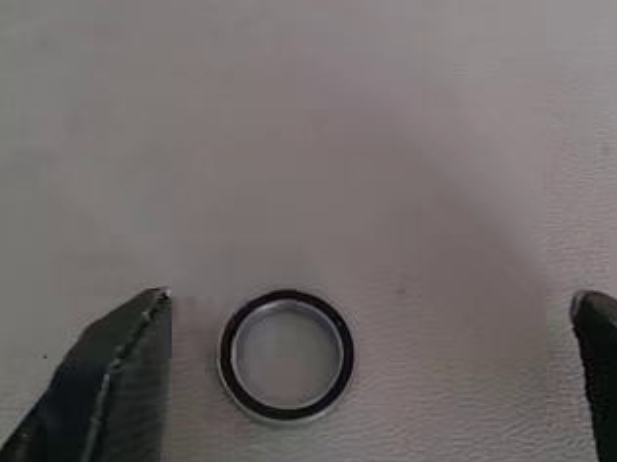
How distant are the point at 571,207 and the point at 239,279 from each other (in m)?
0.051

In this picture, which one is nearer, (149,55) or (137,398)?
(137,398)

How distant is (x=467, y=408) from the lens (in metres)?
0.105

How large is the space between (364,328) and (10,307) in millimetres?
51

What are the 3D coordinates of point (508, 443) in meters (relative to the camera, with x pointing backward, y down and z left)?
(-0.104, 0.028, -0.027)

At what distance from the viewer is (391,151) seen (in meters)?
0.119

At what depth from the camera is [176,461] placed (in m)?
0.102

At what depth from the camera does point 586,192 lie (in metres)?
0.117

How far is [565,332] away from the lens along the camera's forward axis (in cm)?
11.0

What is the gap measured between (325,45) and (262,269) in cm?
4.0

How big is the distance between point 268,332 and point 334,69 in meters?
0.045

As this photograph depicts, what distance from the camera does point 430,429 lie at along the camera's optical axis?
4.10 inches

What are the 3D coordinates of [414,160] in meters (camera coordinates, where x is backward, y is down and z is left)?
(-0.118, -0.011, -0.016)

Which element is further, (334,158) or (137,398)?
(334,158)

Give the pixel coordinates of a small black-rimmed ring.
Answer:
[287,357]

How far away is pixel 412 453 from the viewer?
0.338ft

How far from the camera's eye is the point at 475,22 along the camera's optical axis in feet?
0.419
